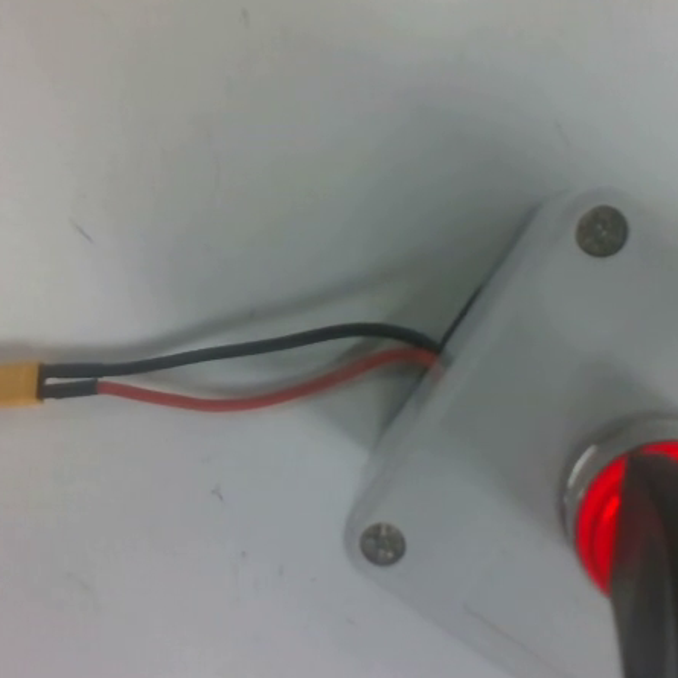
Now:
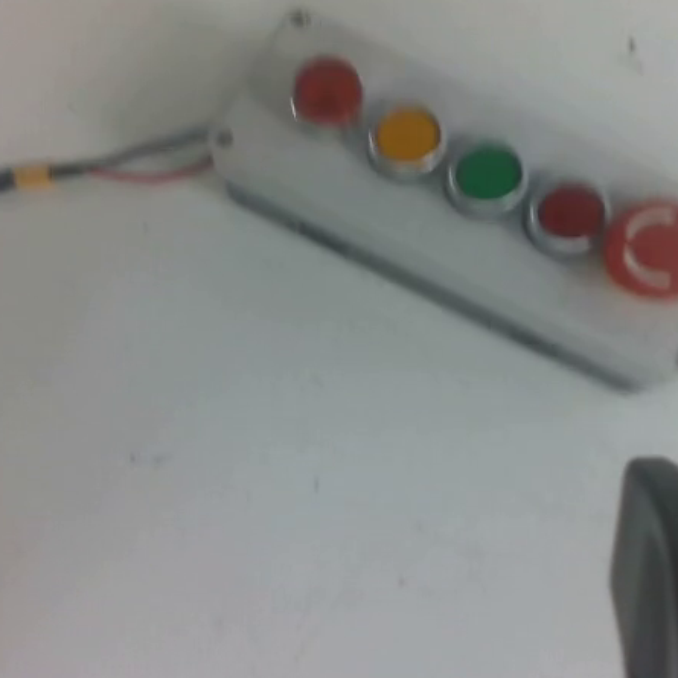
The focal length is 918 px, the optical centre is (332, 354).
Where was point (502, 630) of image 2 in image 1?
out of view
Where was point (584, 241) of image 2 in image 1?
out of view
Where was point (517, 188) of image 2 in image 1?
out of view
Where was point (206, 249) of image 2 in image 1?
[335, 548]
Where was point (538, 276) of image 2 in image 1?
out of view
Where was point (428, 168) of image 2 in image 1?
out of view
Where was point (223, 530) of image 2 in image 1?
out of view
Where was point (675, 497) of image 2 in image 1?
on the gripper
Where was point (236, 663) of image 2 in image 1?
out of view
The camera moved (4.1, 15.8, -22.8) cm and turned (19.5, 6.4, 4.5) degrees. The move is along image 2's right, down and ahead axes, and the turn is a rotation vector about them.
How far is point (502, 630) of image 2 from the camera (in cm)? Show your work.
Same point in image 1: out of view, so can't triangulate
Depth by eye ≈ 38.1 cm
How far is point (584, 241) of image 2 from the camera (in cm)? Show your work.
Same point in image 1: out of view, so can't triangulate
Depth by eye ≈ 34.4 cm
